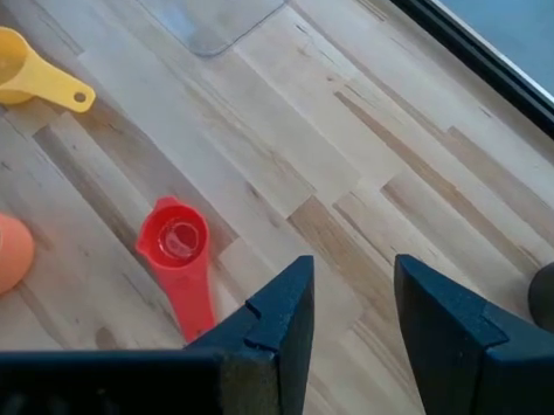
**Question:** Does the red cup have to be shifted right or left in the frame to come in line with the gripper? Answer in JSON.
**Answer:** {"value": "right"}

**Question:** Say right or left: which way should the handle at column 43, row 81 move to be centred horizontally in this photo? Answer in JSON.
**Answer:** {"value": "right"}

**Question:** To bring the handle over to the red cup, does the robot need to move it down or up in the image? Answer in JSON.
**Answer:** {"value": "down"}

